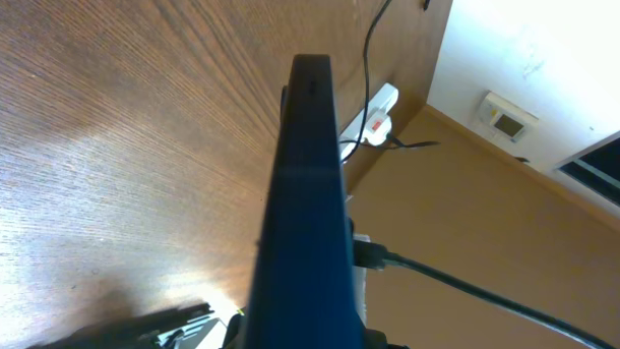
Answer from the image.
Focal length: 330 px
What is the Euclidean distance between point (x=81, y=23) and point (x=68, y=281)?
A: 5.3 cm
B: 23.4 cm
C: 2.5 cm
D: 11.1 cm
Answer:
B
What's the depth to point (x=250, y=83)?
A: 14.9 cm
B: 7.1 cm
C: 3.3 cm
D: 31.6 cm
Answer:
D
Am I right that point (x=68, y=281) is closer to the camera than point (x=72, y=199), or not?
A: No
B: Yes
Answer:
A
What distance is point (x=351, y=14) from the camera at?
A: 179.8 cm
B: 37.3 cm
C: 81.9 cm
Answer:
B
